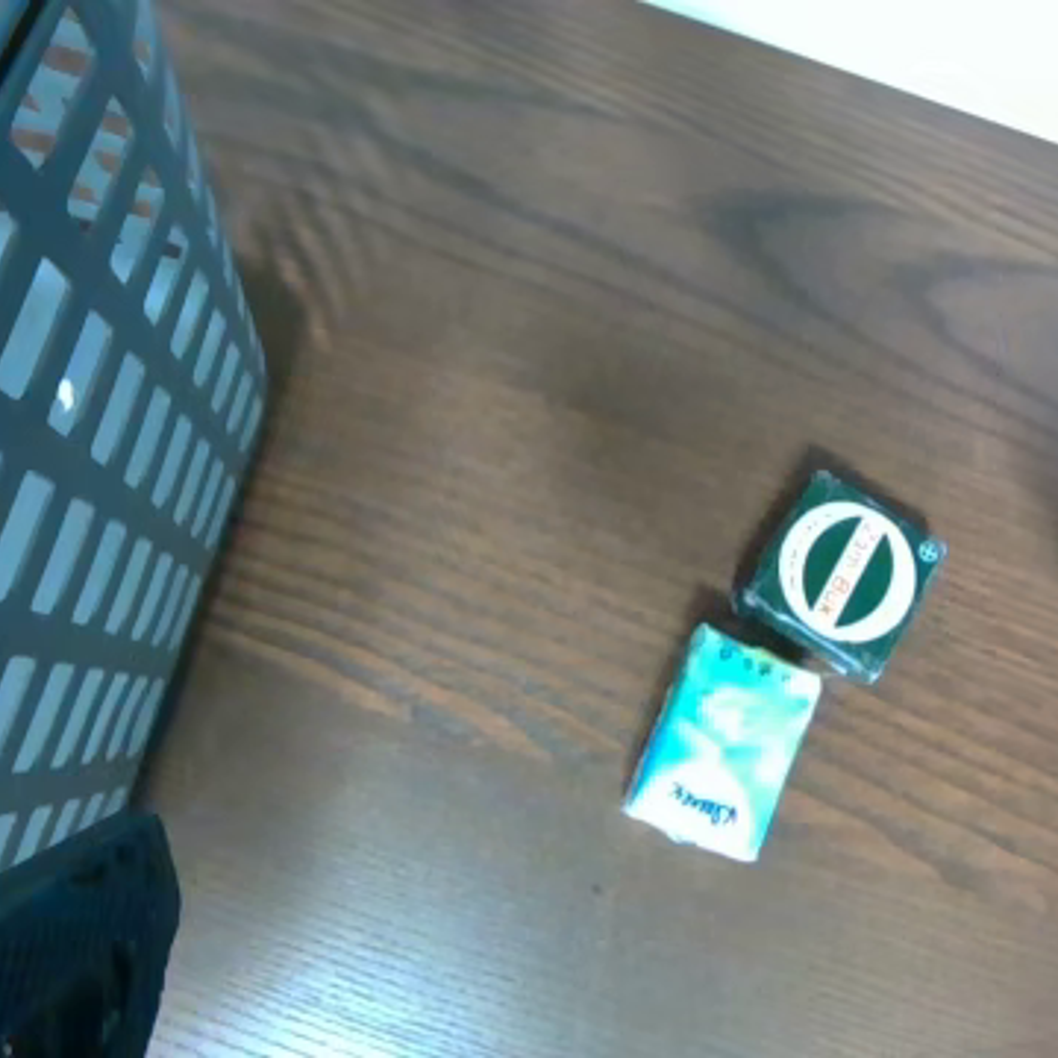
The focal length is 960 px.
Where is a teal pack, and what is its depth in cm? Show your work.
Pixel: (742, 700)
Opposite edges: (685, 841), (763, 650)
Span in the image = √((763 - 685)² + (841 - 650)²) = 206 px
Real span ≈ 7.6 cm
Depth = focal length · real span / span in the image = 960 · 7.6 / 206 = 35.4 cm
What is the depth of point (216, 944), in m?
0.348
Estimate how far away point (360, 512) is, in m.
0.389
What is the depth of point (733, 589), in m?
0.398
